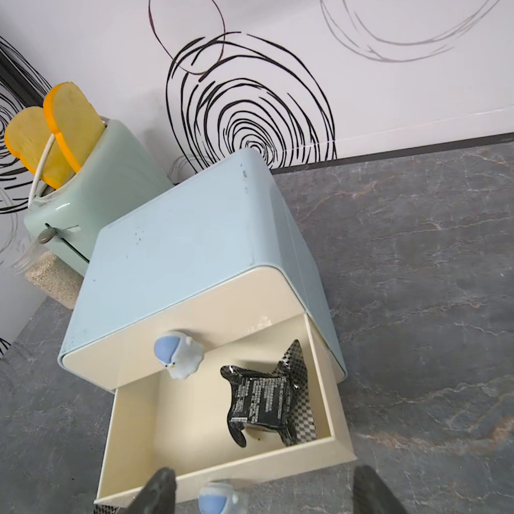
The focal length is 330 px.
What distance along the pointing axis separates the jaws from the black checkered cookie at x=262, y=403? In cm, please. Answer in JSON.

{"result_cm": 11.6}

